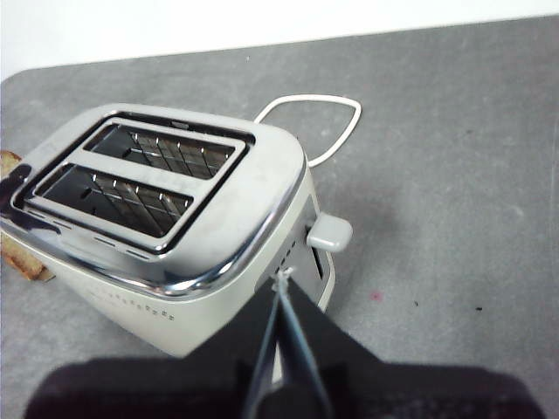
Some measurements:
How far ahead along the tool axis is the toaster near column 171, row 235 from the TCP?
Roughly 101 mm

How far laterally do the gripper fingers have to travel to be aligned with the toaster near column 171, row 235?
Left 69 mm

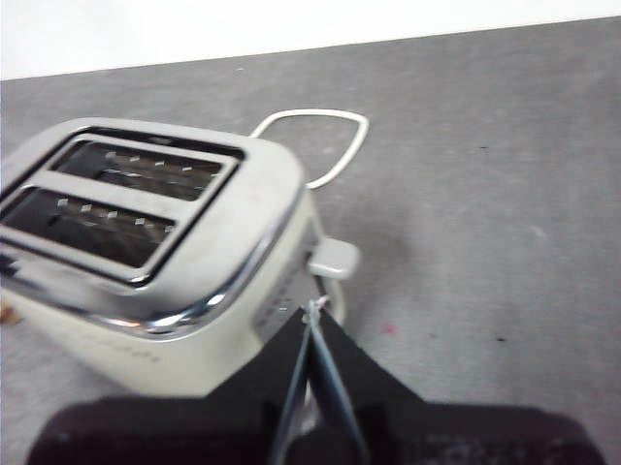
How far ahead along the tool axis is the toaster near column 197, row 280 from the TCP?
Roughly 83 mm

How far laterally do the gripper fingers have to travel to be aligned with the toaster near column 197, row 280?
Left 61 mm

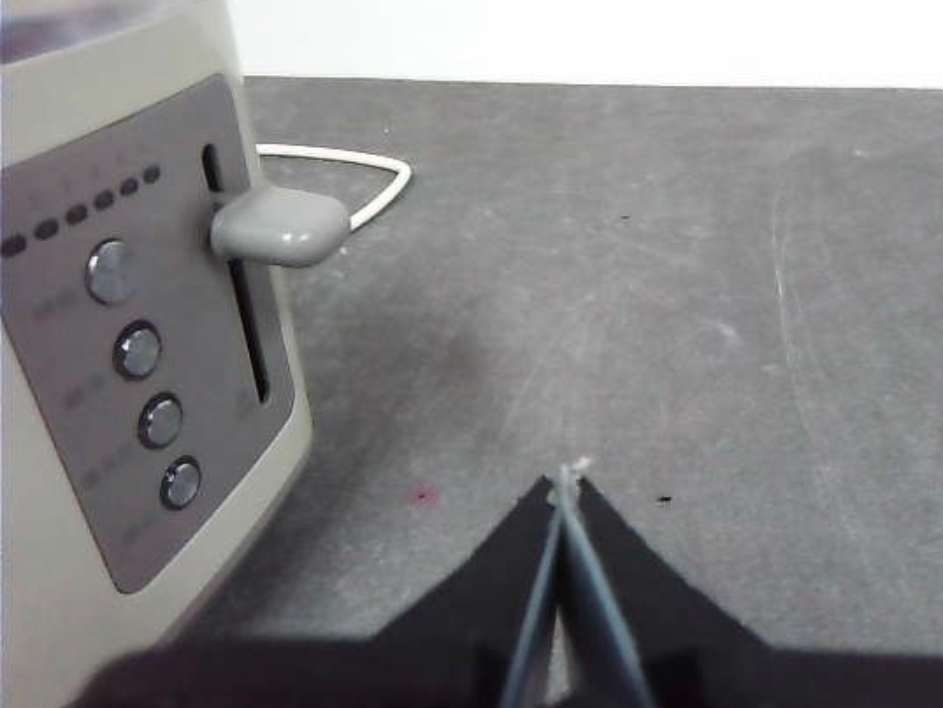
How far ahead along the tool axis is the toaster near column 158, row 427 from the TCP?
Roughly 55 mm

How far laterally do the gripper fingers have to travel to be aligned with the button near column 111, row 266?
Left 99 mm

